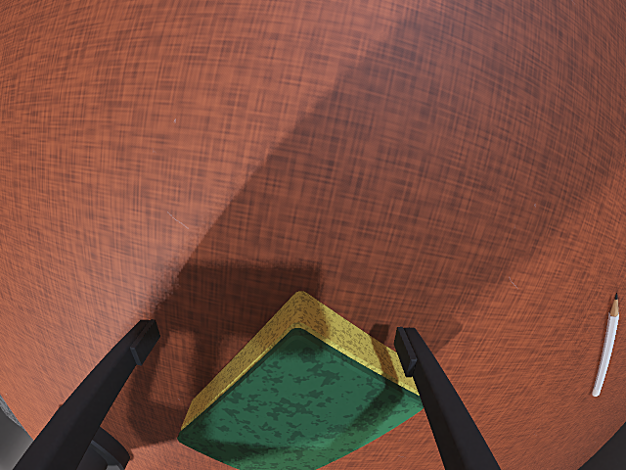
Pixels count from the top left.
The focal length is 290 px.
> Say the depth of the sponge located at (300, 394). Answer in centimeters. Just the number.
9.6
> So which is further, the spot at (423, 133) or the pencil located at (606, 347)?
pencil located at (606, 347)
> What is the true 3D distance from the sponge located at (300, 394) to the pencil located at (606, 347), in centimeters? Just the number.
24.4
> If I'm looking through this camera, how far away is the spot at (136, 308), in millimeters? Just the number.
122
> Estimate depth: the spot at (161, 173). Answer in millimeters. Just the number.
101
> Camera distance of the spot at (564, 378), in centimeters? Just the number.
14.6
